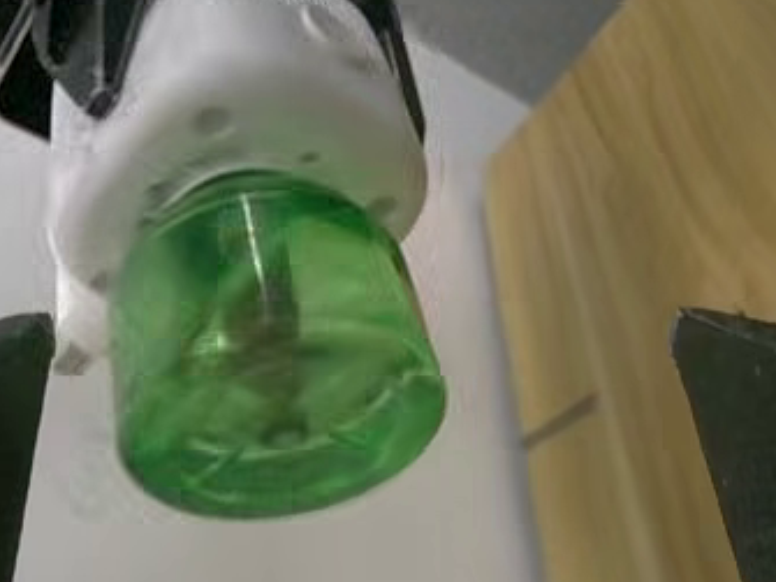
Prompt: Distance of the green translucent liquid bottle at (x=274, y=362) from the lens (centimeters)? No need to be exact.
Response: 11 centimeters

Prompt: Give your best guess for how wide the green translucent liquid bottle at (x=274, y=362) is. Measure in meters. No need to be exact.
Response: 0.04 meters

